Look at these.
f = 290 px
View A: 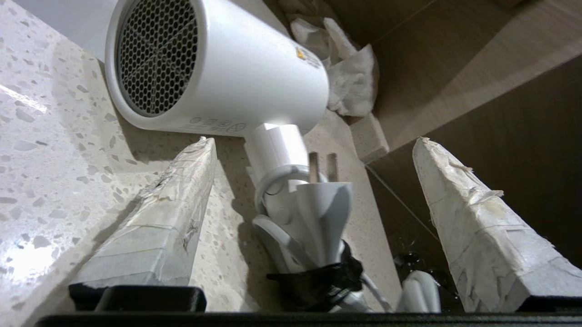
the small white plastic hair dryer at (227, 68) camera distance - 11.9 centimetres
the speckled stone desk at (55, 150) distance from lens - 10.4 centimetres
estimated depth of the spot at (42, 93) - 11.0 centimetres
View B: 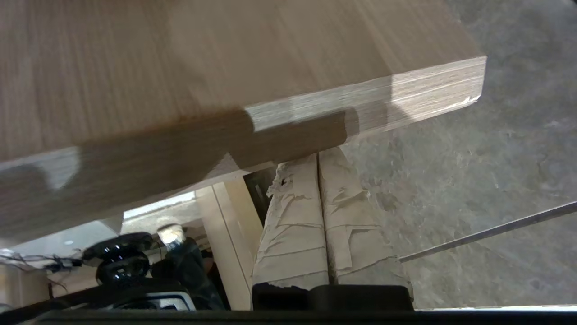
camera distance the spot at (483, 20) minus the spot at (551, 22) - 3.3 centimetres
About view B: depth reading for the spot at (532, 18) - 17.2 centimetres
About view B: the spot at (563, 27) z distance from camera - 16.1 centimetres
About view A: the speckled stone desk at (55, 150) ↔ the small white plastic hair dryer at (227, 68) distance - 6.9 centimetres
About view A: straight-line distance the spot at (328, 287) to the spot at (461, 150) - 39.6 centimetres
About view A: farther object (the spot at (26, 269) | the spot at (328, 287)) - The spot at (328, 287)
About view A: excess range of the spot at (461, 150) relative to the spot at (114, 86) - 31.3 centimetres
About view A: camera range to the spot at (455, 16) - 47.5 centimetres
